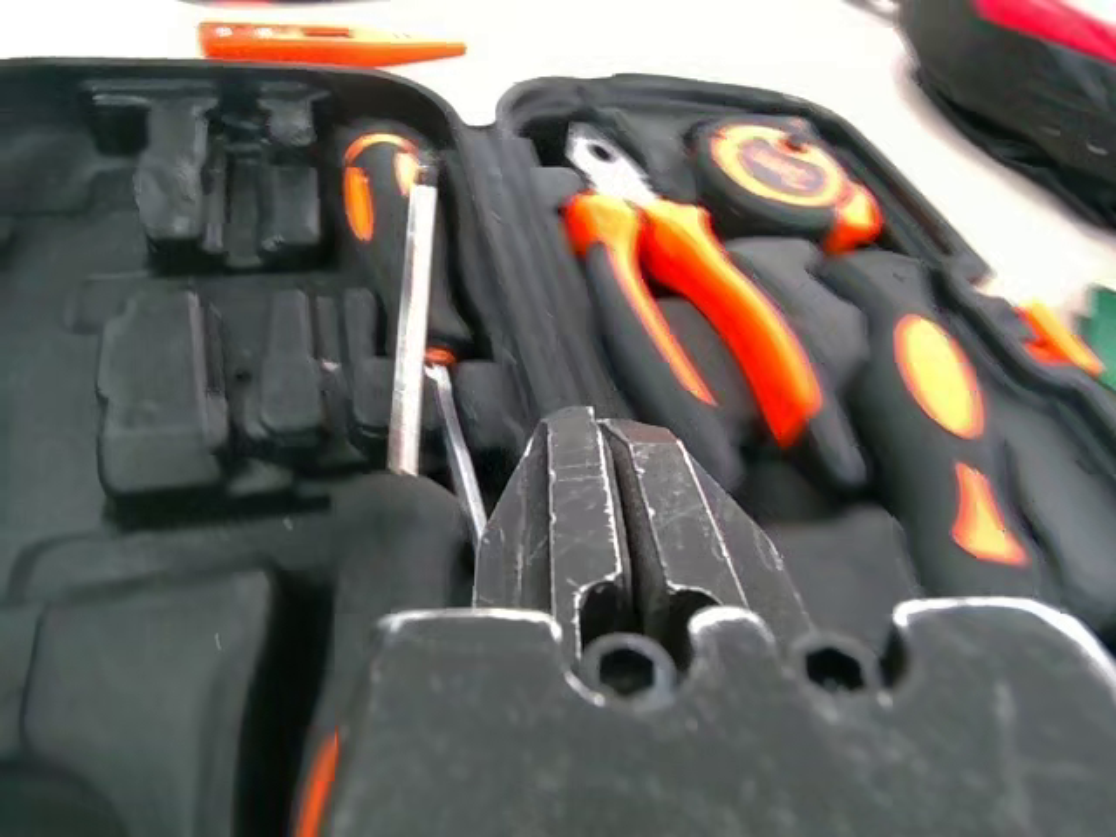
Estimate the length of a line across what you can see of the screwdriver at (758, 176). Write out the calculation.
Physical span: about 6.2 cm
Edge pixels: (694, 167), (870, 194)
Span in the image = sqrt((870 - 694)^2 + (194 - 167)^2) = 178 px
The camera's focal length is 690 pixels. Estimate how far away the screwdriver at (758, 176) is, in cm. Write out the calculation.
Depth = focal length * physical span / span in the image = 690 * 6.2 / 178 = 24.0 cm
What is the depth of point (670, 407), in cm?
15.0
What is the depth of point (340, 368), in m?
0.151
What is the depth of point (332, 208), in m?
0.196
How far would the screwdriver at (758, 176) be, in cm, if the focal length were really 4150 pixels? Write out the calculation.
Depth = focal length * physical span / span in the image = 4150 * 6.2 / 178 = 144.6 cm
